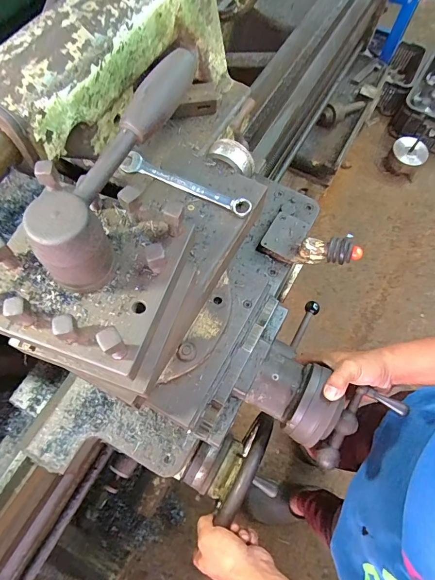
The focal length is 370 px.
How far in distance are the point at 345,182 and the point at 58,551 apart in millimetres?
1765

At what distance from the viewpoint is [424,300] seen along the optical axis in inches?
61.89

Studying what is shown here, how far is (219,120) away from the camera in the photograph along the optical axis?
2.127ft

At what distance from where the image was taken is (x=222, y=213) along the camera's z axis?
46.6 centimetres

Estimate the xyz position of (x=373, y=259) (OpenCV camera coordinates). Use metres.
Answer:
(0.675, -0.133, 1.607)

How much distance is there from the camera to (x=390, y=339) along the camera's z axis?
1.489 m

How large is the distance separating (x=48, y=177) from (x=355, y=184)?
1.768 meters

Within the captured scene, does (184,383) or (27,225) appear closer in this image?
(27,225)

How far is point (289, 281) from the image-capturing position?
2.317 feet

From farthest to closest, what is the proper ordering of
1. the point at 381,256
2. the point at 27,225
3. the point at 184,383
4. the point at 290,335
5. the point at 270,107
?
the point at 381,256
the point at 290,335
the point at 270,107
the point at 184,383
the point at 27,225

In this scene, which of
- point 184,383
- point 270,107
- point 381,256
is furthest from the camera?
point 381,256

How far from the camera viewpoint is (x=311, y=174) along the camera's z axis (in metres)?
1.298

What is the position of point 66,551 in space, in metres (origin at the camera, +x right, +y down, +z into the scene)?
(-0.351, 0.608, 0.865)

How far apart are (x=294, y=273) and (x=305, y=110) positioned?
393 millimetres

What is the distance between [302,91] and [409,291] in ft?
3.619

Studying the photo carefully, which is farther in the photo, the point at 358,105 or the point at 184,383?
the point at 358,105

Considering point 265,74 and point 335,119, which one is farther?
point 335,119

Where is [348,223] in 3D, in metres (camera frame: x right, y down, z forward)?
(0.598, -0.305, 1.698)

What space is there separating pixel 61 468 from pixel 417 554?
409 millimetres

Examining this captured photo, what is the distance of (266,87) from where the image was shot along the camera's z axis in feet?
2.835

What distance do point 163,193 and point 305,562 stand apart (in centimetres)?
126.2

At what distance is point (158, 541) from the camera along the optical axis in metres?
1.187

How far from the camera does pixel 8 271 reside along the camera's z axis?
0.297m
